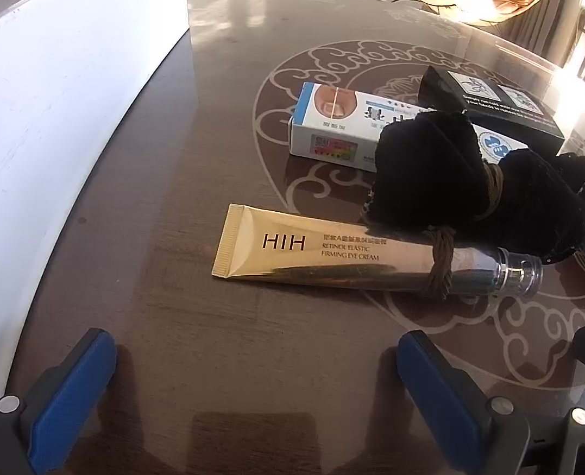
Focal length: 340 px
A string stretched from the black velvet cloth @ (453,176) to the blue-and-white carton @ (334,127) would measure 6 centimetres.
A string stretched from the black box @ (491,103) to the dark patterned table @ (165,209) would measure 20 centimetres.
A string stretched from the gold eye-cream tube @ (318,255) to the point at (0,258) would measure 12 centimetres.
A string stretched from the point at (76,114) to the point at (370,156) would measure 14 centimetres.
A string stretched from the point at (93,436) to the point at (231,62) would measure 24 centimetres.
